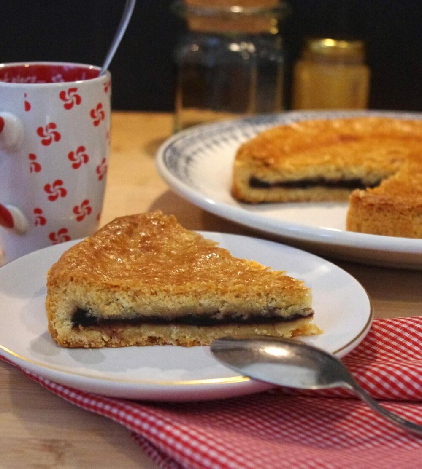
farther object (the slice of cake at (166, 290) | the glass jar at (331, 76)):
The glass jar.
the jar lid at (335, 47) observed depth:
27 inches.
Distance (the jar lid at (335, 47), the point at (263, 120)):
4 inches.
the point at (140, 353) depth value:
13 inches.
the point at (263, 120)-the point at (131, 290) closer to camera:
The point at (131, 290).
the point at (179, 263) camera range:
14 inches.
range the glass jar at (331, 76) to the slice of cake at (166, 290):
16 inches.
